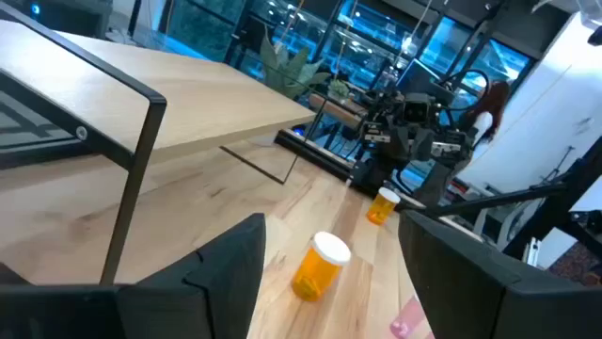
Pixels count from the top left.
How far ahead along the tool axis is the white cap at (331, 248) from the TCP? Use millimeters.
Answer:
Looks like 184 millimeters.
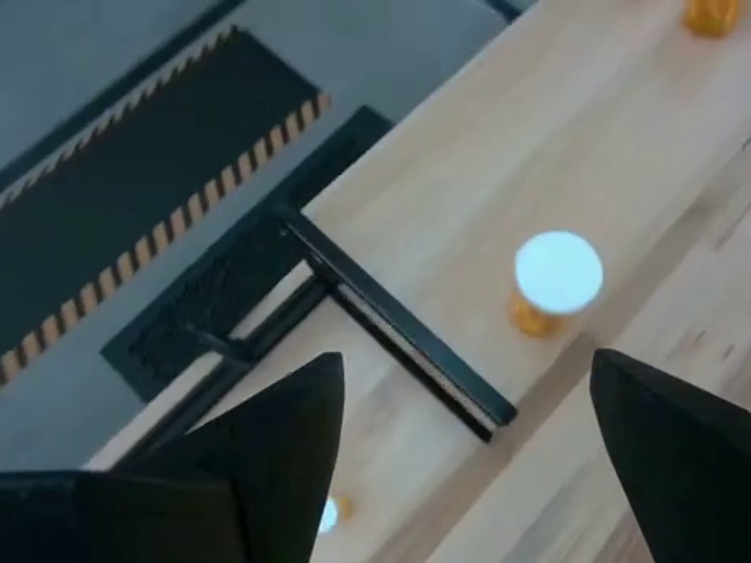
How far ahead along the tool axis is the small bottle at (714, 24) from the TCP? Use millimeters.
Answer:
Looks like 331 millimeters.
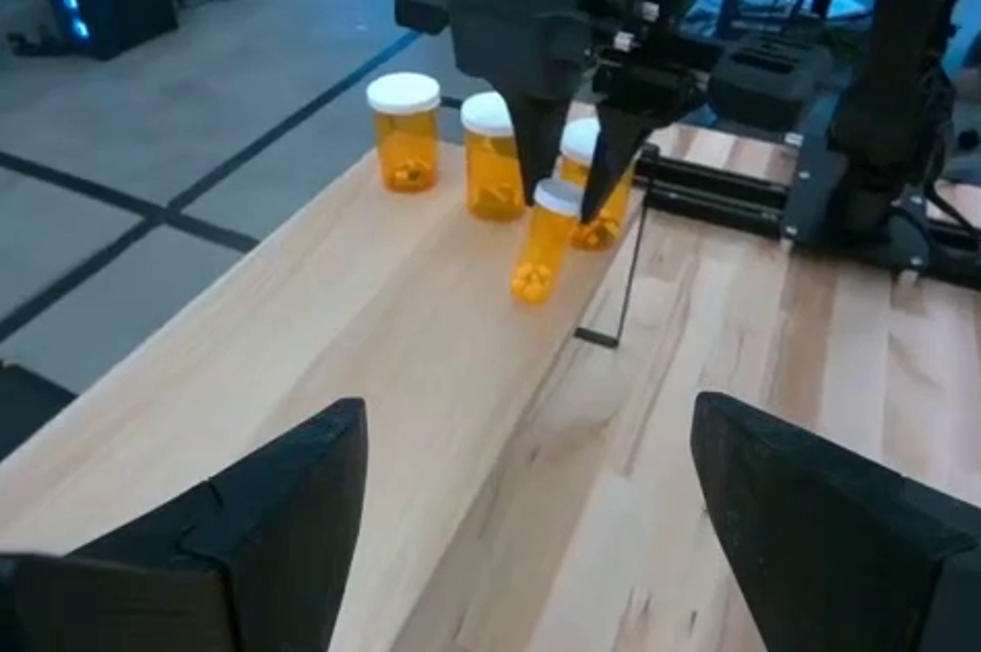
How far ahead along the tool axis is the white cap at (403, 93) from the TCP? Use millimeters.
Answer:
Looks like 338 millimeters.
